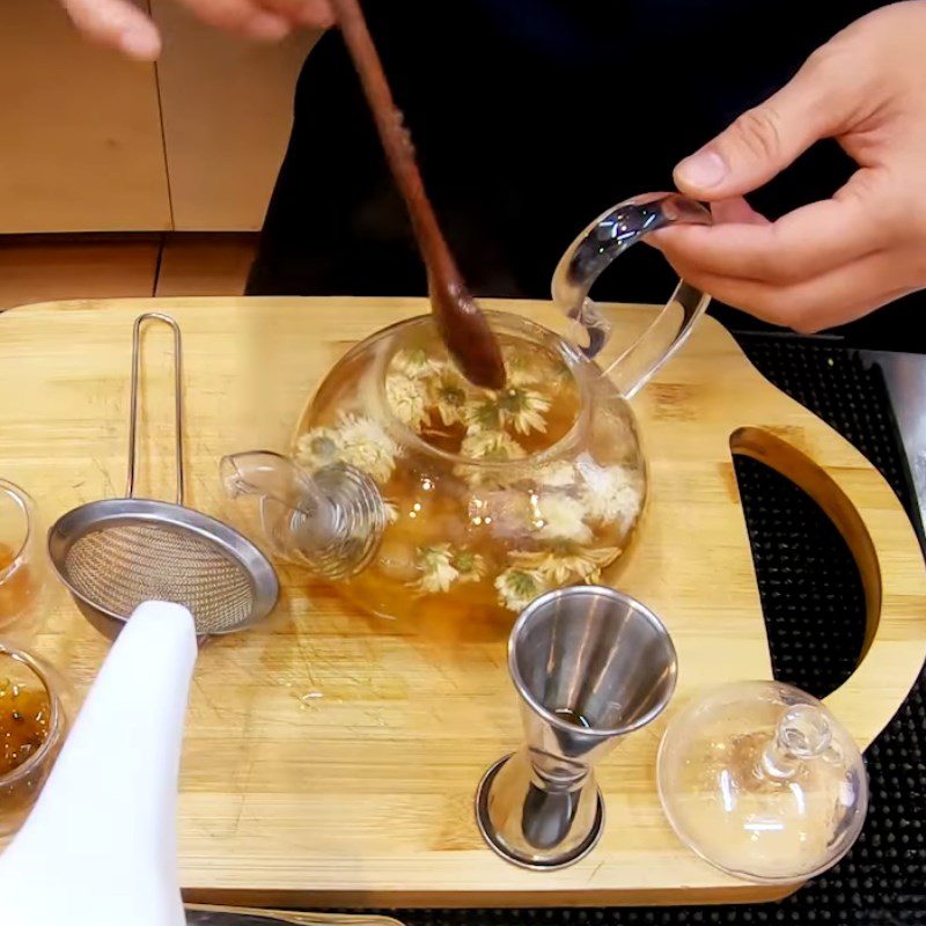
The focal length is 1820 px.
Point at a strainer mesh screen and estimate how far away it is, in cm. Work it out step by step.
Location: (159, 573)
Opposite edges: (66, 555), (251, 594)
Span in pixels = √((251 − 66)² + (594 − 555)²) = 189 px
Real span ≈ 6.4 cm
Distance from the camera = focal length × real span / span in pixels = 1820 × 6.4 / 189 = 61.6 cm
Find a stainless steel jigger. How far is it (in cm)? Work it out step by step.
Location: (571, 718)
Opposite edges: (520, 864), (617, 593)
Span in pixels = √((617 − 520)² + (864 − 593)²) = 288 px
Real span ≈ 9.1 cm
Distance from the camera = focal length × real span / span in pixels = 1820 × 9.1 / 288 = 57.5 cm
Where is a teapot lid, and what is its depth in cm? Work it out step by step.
Location: (762, 781)
Opposite edges: (674, 721), (852, 844)
Span in pixels = √((852 − 674)² + (844 − 721)²) = 216 px
Real span ≈ 7.1 cm
Distance from the camera = focal length × real span / span in pixels = 1820 × 7.1 / 216 = 59.8 cm
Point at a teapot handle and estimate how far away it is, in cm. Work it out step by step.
Location: (594, 265)
Opposite edges: (624, 395), (633, 198)
Span in pixels = √((633 − 624)² + (395 − 198)²) = 197 px
Real span ≈ 6.5 cm
Distance from the camera = focal length × real span / span in pixels = 1820 × 6.5 / 197 = 60.1 cm
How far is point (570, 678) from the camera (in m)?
0.58
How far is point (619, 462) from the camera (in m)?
0.64
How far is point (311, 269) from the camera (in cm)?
77.9
